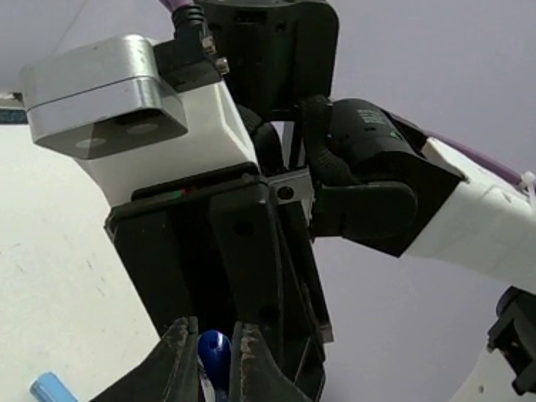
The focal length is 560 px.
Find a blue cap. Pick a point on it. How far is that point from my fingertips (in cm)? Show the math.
Where the fingertips would meet: at (218, 336), depth: about 14.9 cm
Blue cap: at (213, 342), depth: about 14.3 cm
Ahead = object depth - fingertip depth = 14.3 - 14.9 = -0.6 cm
Right of the fingertips: about -0.1 cm
Down from the fingertips: about 0.1 cm
Total distance = sqrt(ahead^2 + right^2 + down^2) = sqrt((-0.6)^2 + (-0.1)^2 + 0.1^2) = 0.6 cm
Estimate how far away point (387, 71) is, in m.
0.745
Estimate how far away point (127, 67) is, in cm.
16.1
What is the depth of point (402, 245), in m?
0.316
